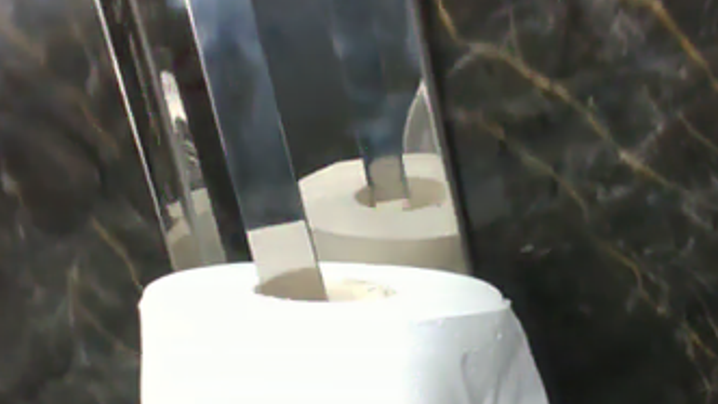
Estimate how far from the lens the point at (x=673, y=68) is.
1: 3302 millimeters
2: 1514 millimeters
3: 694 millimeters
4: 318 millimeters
4: 318 millimeters
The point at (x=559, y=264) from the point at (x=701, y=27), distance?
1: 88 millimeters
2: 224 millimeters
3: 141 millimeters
1: 88 millimeters
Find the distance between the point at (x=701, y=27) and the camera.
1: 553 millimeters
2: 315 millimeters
2: 315 millimeters
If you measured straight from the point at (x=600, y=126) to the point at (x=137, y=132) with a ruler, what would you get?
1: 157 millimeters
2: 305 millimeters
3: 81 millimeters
1: 157 millimeters
